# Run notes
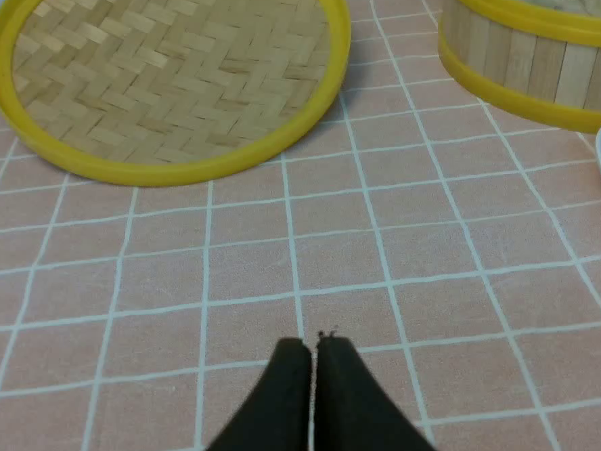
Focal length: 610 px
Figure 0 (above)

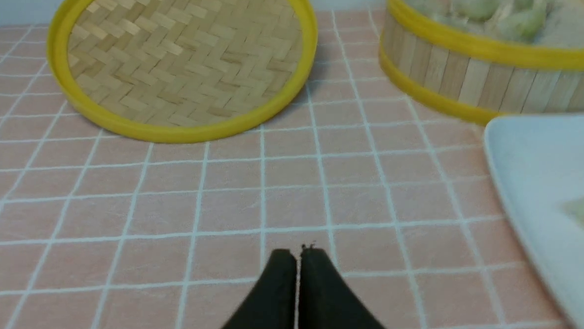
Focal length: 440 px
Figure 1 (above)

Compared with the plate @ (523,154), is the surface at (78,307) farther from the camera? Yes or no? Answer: No.
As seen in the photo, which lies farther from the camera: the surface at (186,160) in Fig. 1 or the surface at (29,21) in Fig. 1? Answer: The surface at (29,21) in Fig. 1.
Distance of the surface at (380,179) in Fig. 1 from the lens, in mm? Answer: 357 mm.
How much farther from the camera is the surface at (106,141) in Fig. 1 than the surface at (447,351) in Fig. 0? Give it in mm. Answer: 107 mm.
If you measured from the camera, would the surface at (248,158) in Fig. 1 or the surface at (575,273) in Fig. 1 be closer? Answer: The surface at (575,273) in Fig. 1.
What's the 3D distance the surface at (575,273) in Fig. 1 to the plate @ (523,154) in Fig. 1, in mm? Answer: 109 mm.
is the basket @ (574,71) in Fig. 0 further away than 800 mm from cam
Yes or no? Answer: No.
